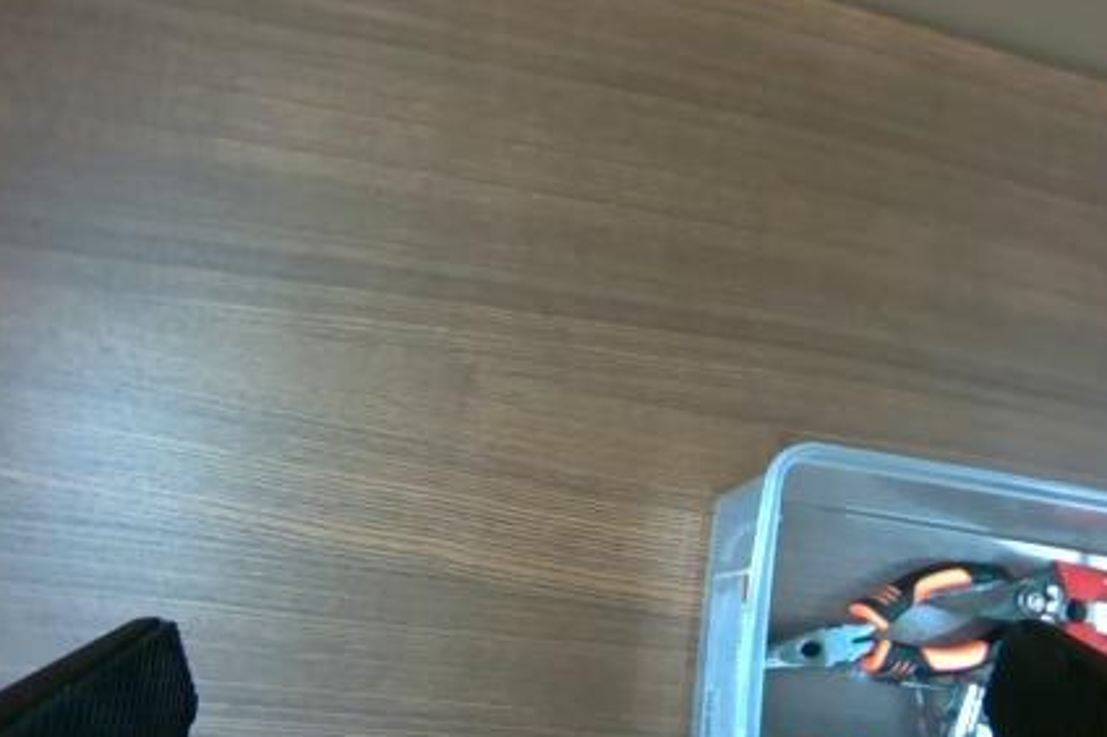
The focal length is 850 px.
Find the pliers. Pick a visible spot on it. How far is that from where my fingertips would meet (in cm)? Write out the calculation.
Where the fingertips would meet: pixel (591, 660), depth ≈ 9.5 cm
Pliers: pixel (1050, 594), depth ≈ 43.3 cm
Ahead = object depth - fingertip depth = 43.3 - 9.5 = 33.8 cm
Right of the fingertips ≈ 23.3 cm
Down from the fingertips ≈ 8.7 cm
Total distance = √(ahead² + right² + down²) = √(33.8² + 23.3² + 8.7²) = 42.0 cm
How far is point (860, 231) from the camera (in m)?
0.492
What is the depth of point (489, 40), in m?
0.476
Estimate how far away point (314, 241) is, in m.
0.427
